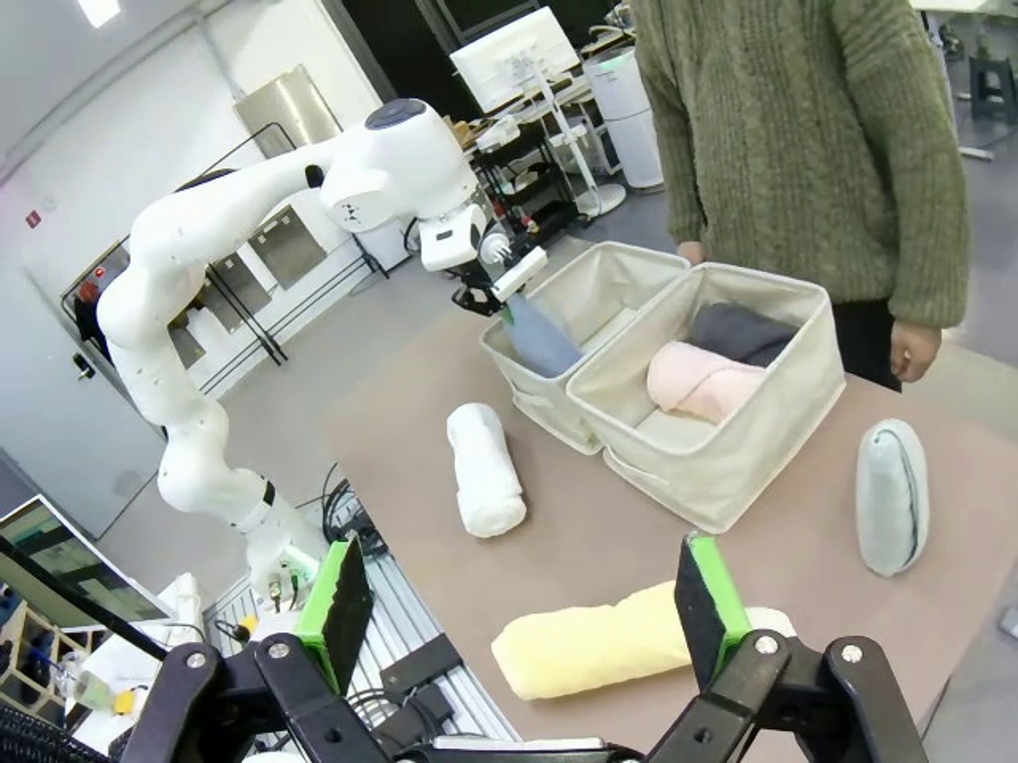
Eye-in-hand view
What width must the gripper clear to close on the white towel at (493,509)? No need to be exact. Best guess: 8 centimeters.
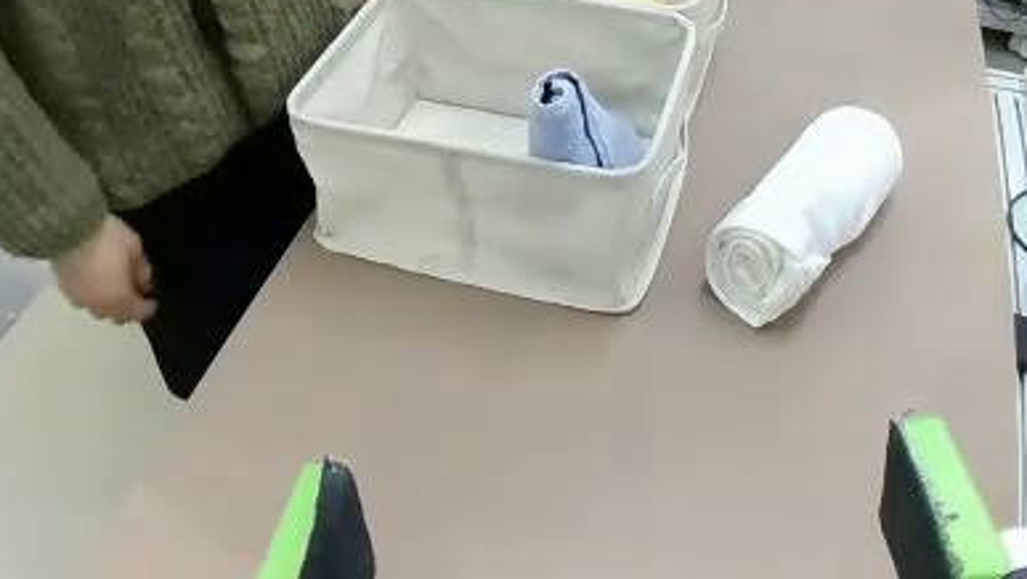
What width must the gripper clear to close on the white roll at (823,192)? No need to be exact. Best guess: 8 centimeters.
